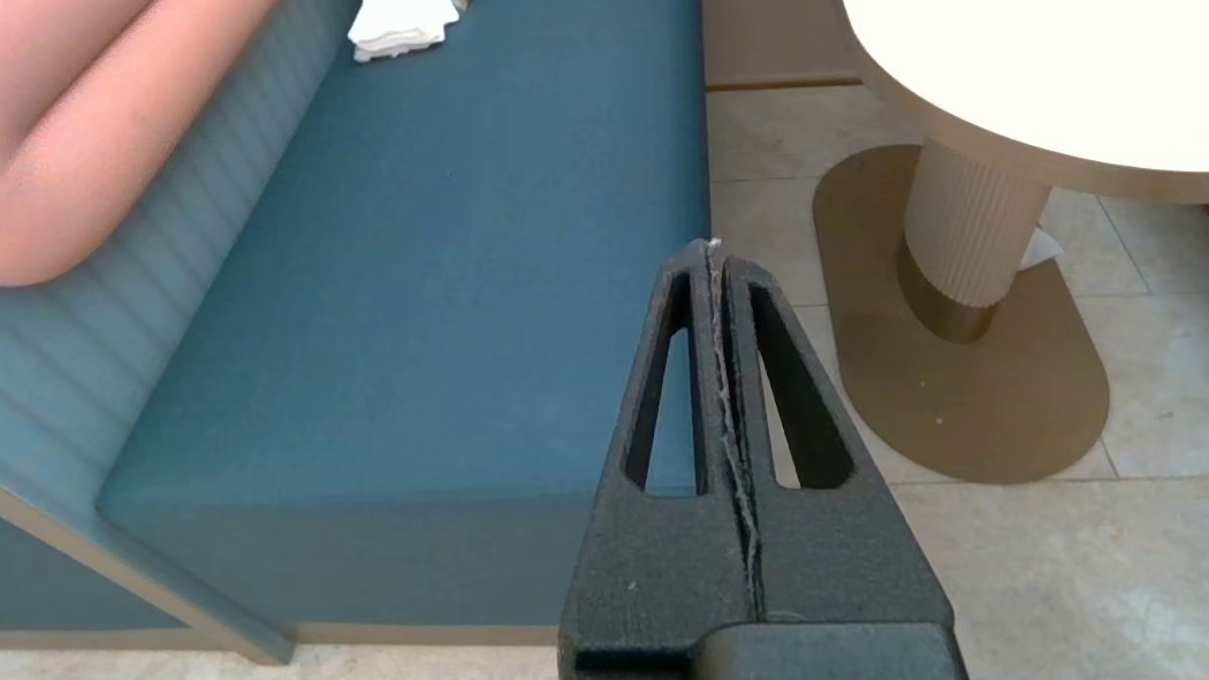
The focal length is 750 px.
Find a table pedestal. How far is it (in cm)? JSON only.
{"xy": [968, 232], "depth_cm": 105.4}
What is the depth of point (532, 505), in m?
0.595
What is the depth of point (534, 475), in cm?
58.9
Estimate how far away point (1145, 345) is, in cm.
119.1
